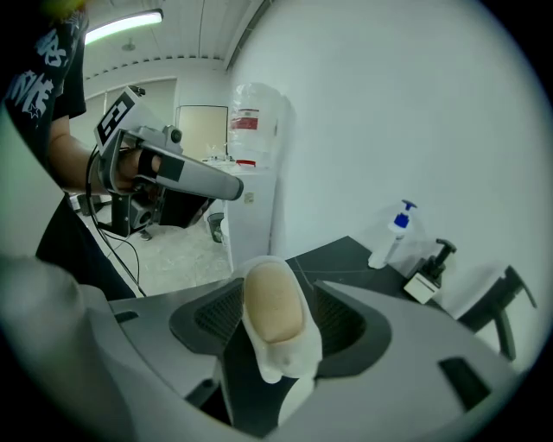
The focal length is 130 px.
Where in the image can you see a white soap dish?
(292, 362)

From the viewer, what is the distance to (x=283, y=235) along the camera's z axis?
0.717m

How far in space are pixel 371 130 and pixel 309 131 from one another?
0.247m

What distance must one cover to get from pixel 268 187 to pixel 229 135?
345 mm

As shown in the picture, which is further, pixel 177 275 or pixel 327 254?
pixel 177 275

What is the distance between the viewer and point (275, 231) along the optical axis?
79.6 cm

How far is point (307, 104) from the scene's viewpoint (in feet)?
1.376

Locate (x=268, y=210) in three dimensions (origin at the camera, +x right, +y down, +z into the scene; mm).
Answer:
(-42, -44, 742)

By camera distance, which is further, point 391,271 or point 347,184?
point 347,184

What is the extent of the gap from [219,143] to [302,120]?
2.207 m

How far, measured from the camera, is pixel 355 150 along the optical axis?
308mm

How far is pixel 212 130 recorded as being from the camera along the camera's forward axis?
6.429ft

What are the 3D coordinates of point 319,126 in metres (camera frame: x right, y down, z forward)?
(0.157, -0.330, 0.399)

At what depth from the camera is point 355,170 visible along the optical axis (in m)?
0.322

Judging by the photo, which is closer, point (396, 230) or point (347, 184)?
point (396, 230)

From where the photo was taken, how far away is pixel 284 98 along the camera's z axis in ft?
1.737

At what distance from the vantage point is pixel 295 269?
24.4 cm

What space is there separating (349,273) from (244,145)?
65.4cm
